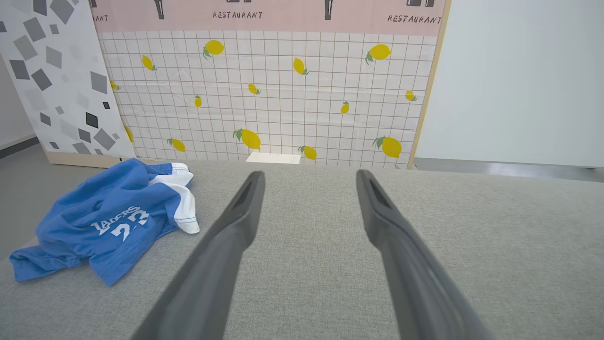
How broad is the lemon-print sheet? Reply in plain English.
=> The physical width of the lemon-print sheet comes out to 454 mm.
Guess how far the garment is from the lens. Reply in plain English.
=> In camera coordinates, the garment has a depth of 253 mm.
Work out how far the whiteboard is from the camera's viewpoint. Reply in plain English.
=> The whiteboard sits 959 mm from the camera.
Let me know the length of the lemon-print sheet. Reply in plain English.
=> A ruler laid along the lemon-print sheet would read about 1229 mm.
